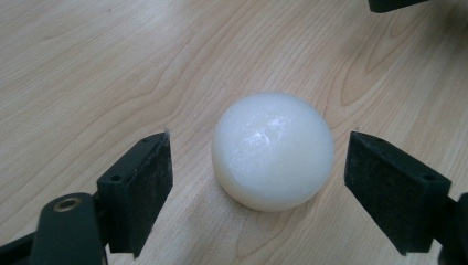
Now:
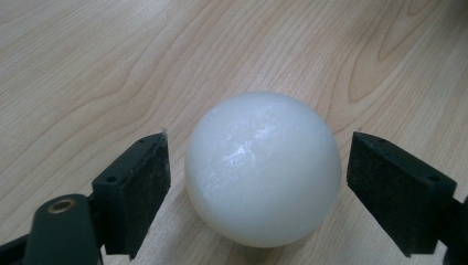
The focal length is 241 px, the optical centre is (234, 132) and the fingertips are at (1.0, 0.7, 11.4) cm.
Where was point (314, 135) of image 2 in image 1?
[313, 123]
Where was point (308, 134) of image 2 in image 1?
[308, 123]
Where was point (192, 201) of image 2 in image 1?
[219, 173]
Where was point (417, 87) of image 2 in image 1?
[397, 95]
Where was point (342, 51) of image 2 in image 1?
[336, 64]
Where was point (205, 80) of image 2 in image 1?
[223, 85]
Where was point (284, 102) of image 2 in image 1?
[290, 99]
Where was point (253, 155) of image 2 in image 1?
[267, 137]
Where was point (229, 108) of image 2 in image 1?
[247, 103]
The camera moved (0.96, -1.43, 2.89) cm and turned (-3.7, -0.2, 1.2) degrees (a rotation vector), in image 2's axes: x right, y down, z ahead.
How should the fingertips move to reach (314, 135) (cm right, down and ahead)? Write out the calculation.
Match in image 1: (313, 123)
Lens distortion: small
Corrected for the turn = (313, 123) rotated by (3.7, 0.2, -1.2) degrees = (314, 106)
Parallax in y = 106 - 135 = -29 px
Pixels from centre = 106 - 132 = -26 px
Depth = (focal length * move down - pixels from centre * move ahead) / parallax = (241 * (-1.43) - (-26) * 2.89) / (-29) = (-344.63 - (-75.14)) / (-29) = -269.49 / (-29) = 9.3 cm
Right of the camera = (x - centre x) * depth / focal length = (314 - 234) * 9.3 / 241 = 3.1 cm
Down from the camera = (y - centre y) * depth / focal length = (135 - 132) * 9.3 / 241 = 0.1 cm
Offset = (right, down, depth) - fingertips = (3.1, 0.1, 9.3) - (1.0, 0.7, 11.4) = (2.1, -0.6, -2.1) cm
Between the fingers? maybe
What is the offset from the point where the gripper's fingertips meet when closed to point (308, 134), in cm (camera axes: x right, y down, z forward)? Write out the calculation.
Match in image 1: (308, 123)
Lens distortion: small
Corrected for the turn = (308, 123) rotated by (3.7, 0.2, -1.2) degrees = (309, 106)
Parallax in y = 106 - 134 = -28 px
Pixels from centre = 106 - 132 = -26 px
Depth = (focal length * move down - pixels from centre * move ahead) / parallax = (241 * (-1.43) - (-26) * 2.89) / (-28) = (-344.63 - (-75.14)) / (-28) = -269.49 / (-28) = 9.6 cm
Right of the camera = (x - centre x) * depth / focal length = (308 - 234) * 9.6 / 241 = 2.9 cm
Down from the camera = (y - centre y) * depth / focal length = (134 - 132) * 9.6 / 241 = 0.1 cm
Offset = (right, down, depth) - fingertips = (2.9, 0.1, 9.6) - (1.0, 0.7, 11.4) = (1.9, -0.6, -1.8) cm
Between the fingers? maybe
